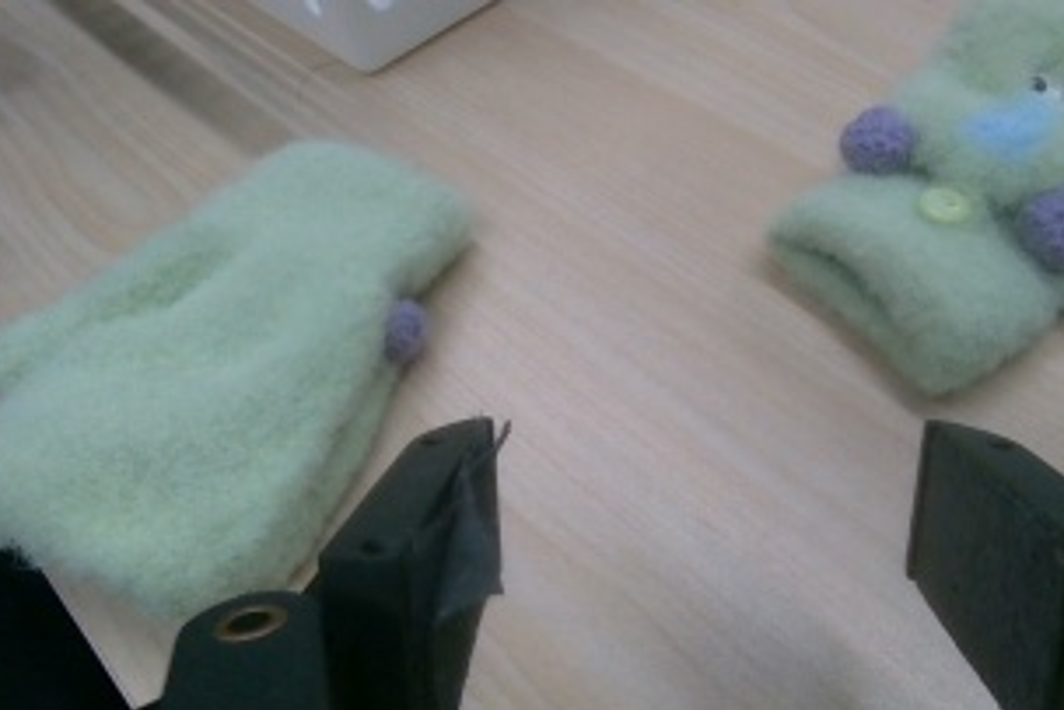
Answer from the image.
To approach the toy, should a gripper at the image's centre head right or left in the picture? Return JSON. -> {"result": "right"}
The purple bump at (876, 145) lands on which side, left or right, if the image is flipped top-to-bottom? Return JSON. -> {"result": "right"}
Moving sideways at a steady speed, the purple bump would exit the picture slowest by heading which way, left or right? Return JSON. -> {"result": "left"}
